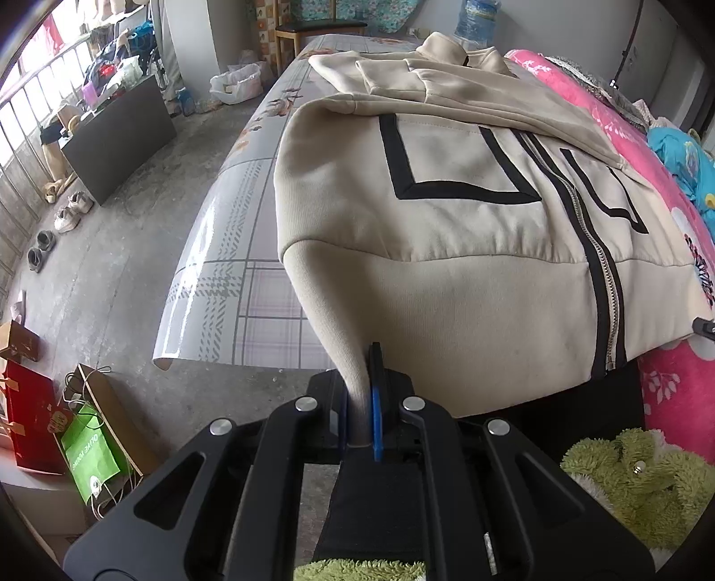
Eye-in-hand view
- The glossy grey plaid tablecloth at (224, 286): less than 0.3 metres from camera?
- Yes
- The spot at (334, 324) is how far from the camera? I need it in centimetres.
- 10.7 centimetres
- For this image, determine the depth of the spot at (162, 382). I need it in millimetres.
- 546 millimetres
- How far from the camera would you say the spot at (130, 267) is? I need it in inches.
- 27.3 inches
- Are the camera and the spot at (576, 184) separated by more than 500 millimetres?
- No
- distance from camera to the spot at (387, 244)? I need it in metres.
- 0.150 metres
